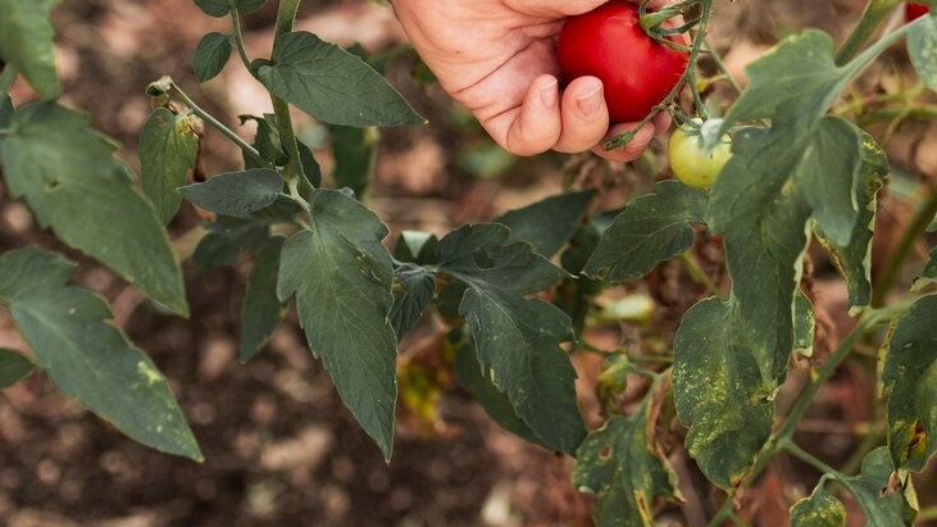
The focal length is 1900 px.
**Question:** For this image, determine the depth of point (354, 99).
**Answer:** ~64.1 cm

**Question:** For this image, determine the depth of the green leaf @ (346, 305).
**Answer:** ~62.8 cm

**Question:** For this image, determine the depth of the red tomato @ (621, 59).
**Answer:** ~69.2 cm

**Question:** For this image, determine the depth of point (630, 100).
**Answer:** ~70.4 cm

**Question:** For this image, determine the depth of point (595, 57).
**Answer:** ~69.6 cm

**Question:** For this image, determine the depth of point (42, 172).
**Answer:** ~55.9 cm

